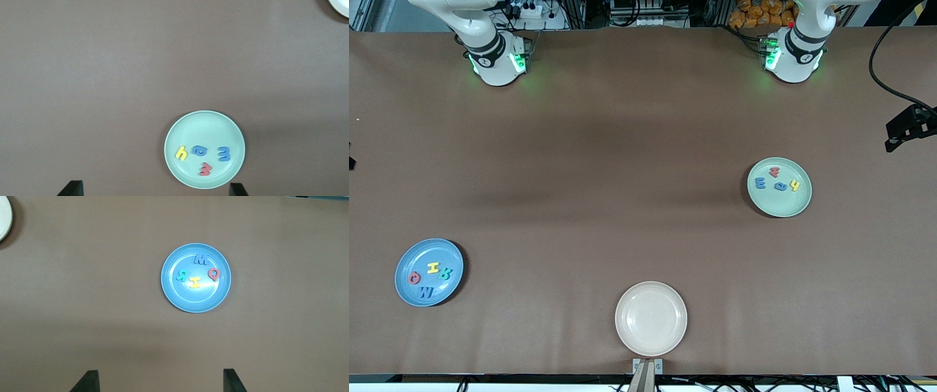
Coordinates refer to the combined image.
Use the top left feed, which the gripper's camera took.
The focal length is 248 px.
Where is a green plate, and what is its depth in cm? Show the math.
Position in the image: (189, 131)
Endpoints: (164, 150), (245, 150)
Size in the image = 245 − 164 = 81 px
True size ≈ 20.0 cm
Depth = focal length × true size ÷ size in the image = 248 × 20.0 ÷ 81 = 61.2 cm
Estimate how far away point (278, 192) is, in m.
0.64
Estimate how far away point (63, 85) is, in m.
0.63
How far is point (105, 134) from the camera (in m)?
0.64
